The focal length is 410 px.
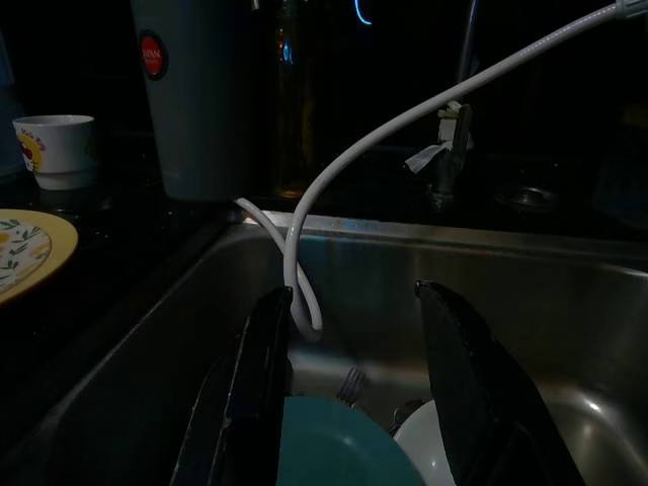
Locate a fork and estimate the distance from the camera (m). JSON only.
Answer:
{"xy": [348, 385], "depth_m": 0.508}

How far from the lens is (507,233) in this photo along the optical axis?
1.506 feet

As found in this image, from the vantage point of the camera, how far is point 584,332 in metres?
0.45

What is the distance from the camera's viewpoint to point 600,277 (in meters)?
0.43

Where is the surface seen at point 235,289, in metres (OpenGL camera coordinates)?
(-0.096, -0.059, -0.451)

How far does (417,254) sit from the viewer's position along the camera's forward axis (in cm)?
46.1

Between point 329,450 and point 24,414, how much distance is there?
28.2 centimetres

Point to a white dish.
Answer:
(431,447)

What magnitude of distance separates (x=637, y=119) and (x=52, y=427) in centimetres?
57.7

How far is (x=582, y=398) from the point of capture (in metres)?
0.46

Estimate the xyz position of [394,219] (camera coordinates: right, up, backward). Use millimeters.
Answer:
(83, 19, -481)

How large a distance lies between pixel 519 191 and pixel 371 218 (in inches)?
7.31

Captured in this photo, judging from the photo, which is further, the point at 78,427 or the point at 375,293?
the point at 375,293

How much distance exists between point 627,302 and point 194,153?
48.2 cm

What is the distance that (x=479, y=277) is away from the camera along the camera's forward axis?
459 millimetres

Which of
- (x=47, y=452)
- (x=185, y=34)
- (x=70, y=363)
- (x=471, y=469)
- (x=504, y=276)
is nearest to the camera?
(x=471, y=469)

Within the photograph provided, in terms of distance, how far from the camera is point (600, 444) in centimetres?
42.4

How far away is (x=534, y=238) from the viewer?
1.490 ft

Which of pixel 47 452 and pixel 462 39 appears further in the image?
pixel 462 39
